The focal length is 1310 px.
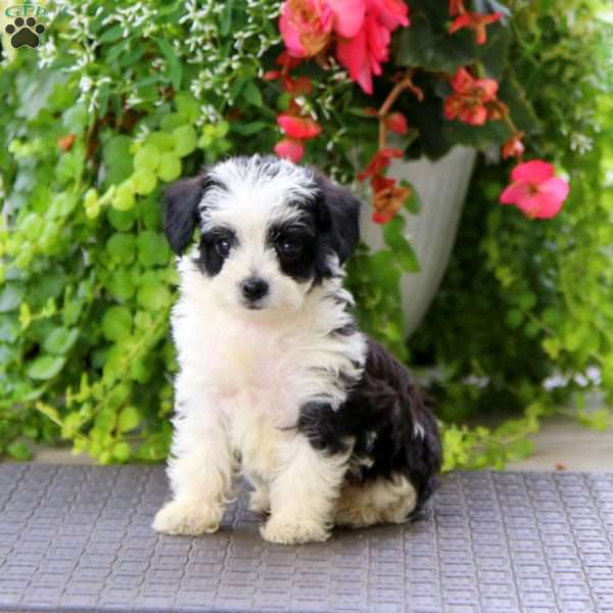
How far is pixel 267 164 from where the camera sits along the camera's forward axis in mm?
2463

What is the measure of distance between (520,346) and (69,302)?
1365 millimetres

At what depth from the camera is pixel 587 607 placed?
2277 mm

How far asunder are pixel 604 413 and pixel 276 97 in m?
1.20

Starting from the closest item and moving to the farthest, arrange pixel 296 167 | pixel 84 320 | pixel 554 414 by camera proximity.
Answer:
pixel 296 167, pixel 84 320, pixel 554 414

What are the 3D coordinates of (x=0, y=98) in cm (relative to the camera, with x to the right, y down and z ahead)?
(-73, -50, 314)

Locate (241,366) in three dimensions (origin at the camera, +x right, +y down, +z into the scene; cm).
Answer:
(-12, 11, 250)

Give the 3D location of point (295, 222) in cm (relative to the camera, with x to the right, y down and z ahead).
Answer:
(-2, -15, 240)

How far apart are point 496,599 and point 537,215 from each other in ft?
3.44

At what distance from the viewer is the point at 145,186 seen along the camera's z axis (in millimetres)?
2854

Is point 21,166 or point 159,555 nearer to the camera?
point 159,555

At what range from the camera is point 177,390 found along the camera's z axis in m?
2.60

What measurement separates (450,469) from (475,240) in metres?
0.97

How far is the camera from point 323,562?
8.05 ft

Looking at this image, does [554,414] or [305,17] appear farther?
[554,414]

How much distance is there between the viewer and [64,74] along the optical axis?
3045mm

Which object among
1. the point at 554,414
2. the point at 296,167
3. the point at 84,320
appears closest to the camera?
the point at 296,167

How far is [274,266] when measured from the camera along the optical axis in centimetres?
239

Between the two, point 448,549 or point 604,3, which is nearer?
point 448,549

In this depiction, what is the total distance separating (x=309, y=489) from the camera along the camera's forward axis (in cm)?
248

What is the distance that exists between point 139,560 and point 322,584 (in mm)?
366

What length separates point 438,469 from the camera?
8.94 feet

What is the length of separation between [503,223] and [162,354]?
105 cm
